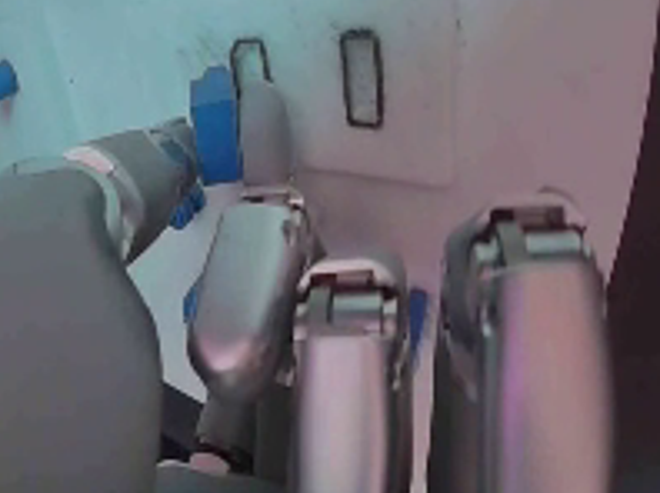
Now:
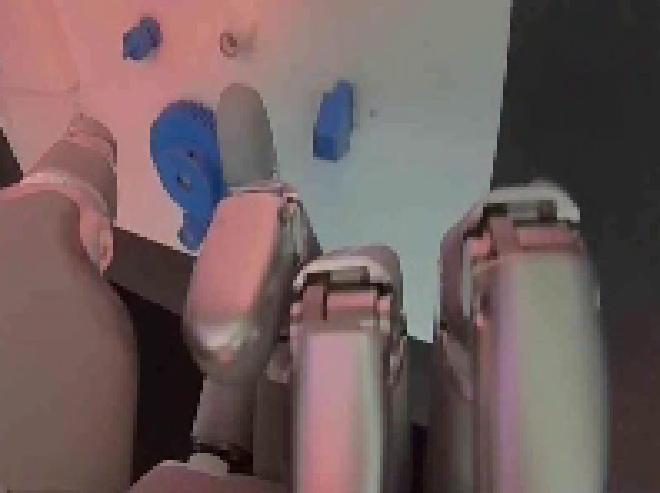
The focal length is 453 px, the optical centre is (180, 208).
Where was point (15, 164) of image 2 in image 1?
hidden
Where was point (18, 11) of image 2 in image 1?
[43, 147]
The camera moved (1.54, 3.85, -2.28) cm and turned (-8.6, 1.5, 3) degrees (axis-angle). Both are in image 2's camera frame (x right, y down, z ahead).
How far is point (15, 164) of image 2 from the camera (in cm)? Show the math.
Match in image 1: hidden, so can't triangulate
Depth: about 42.6 cm
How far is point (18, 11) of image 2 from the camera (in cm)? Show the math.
Match in image 1: (43, 147)
Lens distortion: too large to triangulate
Depth: about 26.1 cm
